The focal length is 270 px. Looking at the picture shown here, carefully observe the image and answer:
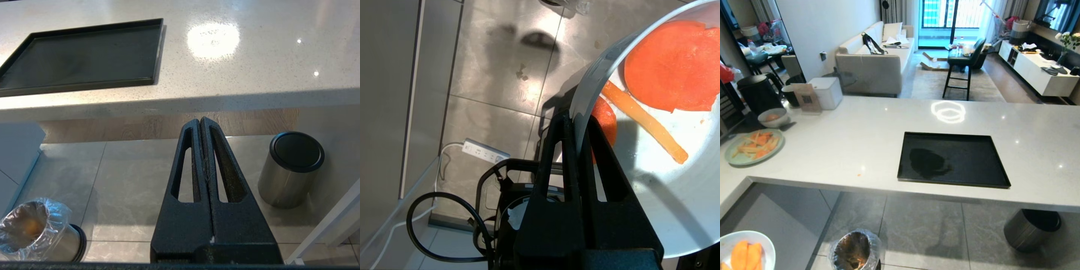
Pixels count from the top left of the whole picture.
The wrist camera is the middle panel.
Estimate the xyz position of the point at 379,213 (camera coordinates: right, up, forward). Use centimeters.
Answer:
(-39.9, -19.4, 68.4)

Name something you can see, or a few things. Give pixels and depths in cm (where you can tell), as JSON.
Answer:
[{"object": "scraps", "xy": [676, 65]}, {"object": "grey tiled floor", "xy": [500, 76], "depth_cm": 111.9}]

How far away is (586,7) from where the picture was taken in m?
0.783

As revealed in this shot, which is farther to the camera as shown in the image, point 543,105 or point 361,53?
point 543,105

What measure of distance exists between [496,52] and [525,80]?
0.514 ft

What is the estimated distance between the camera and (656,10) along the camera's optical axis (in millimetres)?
1028

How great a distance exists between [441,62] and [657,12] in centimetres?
82.7

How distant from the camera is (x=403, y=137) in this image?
727 millimetres

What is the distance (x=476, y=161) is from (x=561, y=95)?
49.2cm

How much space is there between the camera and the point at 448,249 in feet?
3.899

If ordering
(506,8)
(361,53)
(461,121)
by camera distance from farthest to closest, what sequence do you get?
(461,121) > (506,8) > (361,53)

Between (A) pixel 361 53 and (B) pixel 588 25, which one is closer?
(A) pixel 361 53

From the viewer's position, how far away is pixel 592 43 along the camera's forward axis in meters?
1.072

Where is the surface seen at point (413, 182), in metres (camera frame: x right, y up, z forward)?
(-0.415, -0.157, 0.902)

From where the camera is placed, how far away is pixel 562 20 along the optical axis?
3.414 ft

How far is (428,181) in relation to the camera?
1083mm

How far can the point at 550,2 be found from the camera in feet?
3.337

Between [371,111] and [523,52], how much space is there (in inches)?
26.62
